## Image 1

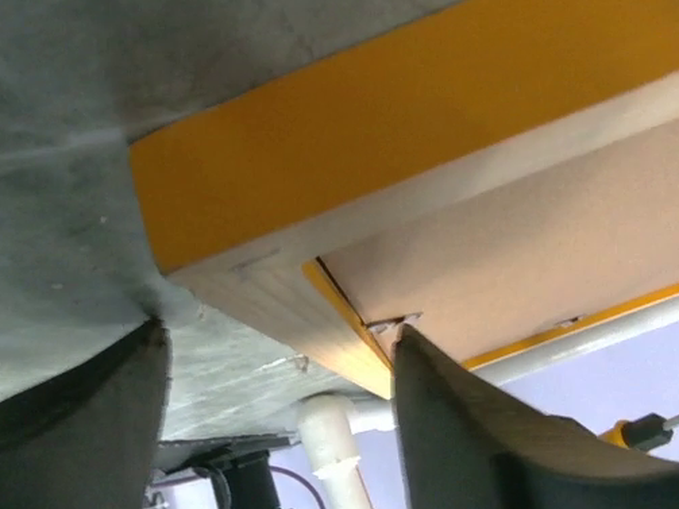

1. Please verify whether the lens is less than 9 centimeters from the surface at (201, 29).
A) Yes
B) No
A) Yes
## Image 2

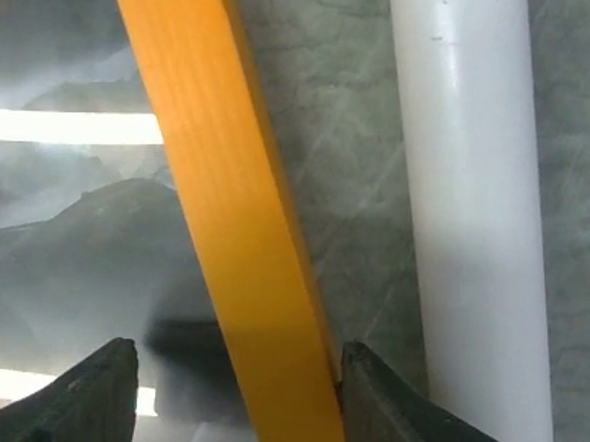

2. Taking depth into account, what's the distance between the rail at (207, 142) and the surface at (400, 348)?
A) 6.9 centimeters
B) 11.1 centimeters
A) 6.9 centimeters
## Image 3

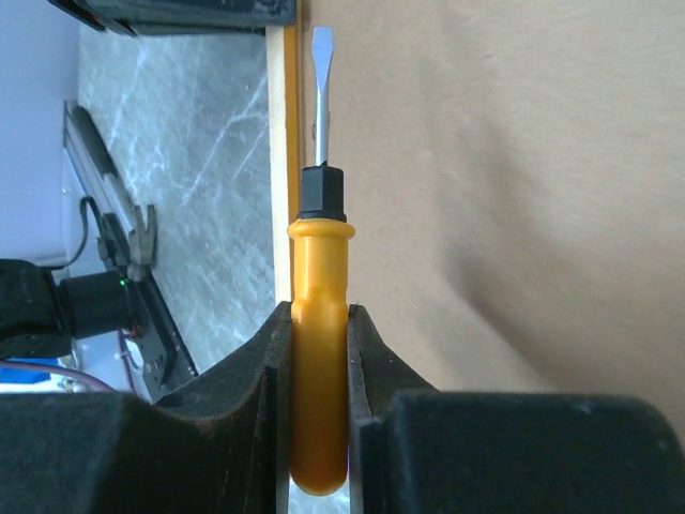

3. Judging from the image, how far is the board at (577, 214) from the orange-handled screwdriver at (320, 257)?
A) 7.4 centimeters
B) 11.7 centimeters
A) 7.4 centimeters
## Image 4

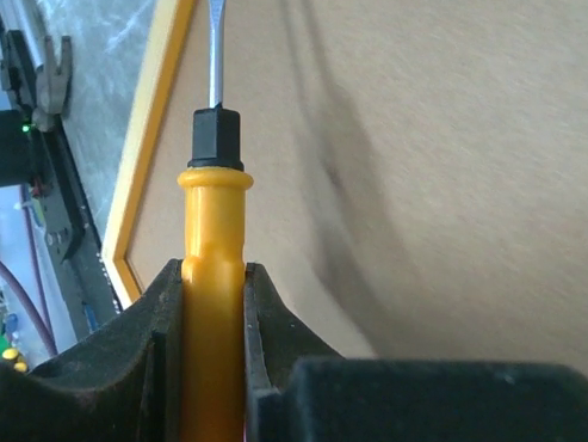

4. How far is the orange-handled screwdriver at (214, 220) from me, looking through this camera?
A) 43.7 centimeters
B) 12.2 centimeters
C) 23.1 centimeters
B) 12.2 centimeters
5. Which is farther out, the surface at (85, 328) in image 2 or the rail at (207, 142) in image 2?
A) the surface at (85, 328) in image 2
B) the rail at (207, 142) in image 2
A) the surface at (85, 328) in image 2
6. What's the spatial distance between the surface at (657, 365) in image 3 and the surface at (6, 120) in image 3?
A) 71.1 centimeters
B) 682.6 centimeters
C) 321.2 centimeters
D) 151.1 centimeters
A) 71.1 centimeters
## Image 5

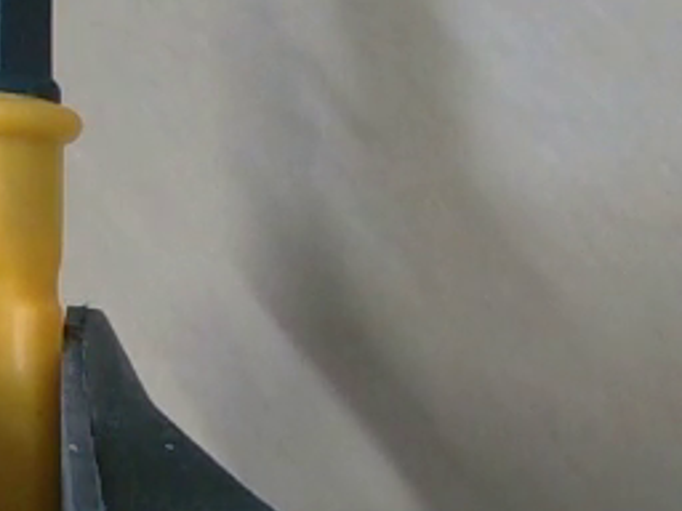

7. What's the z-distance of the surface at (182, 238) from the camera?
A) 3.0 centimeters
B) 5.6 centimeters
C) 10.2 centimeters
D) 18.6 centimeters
D) 18.6 centimeters
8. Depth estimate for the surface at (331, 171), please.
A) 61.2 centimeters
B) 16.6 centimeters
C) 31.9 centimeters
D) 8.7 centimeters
B) 16.6 centimeters
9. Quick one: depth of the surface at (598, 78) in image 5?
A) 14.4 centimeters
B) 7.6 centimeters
A) 14.4 centimeters
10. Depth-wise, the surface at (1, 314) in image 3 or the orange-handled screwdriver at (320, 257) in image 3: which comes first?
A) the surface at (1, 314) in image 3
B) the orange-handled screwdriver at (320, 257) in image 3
B) the orange-handled screwdriver at (320, 257) in image 3
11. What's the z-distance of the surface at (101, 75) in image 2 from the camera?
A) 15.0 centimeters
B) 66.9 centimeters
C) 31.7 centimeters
A) 15.0 centimeters
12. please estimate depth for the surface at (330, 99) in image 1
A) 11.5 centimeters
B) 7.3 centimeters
B) 7.3 centimeters
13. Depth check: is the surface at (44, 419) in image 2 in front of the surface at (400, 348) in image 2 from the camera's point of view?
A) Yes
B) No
A) Yes
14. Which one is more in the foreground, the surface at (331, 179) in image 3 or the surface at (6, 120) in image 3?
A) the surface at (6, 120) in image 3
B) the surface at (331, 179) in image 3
B) the surface at (331, 179) in image 3
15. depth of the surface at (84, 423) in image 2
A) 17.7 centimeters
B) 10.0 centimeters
B) 10.0 centimeters
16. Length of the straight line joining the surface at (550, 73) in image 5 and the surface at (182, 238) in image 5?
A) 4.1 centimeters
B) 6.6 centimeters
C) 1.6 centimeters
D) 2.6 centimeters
B) 6.6 centimeters
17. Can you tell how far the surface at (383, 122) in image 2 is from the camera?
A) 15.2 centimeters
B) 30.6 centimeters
A) 15.2 centimeters
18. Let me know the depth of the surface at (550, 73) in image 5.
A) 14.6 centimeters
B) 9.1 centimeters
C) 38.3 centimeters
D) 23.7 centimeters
A) 14.6 centimeters
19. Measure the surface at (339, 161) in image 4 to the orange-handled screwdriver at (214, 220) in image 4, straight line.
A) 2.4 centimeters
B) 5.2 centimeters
B) 5.2 centimeters
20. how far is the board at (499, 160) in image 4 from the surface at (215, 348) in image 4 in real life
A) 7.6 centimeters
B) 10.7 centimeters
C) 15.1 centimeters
A) 7.6 centimeters
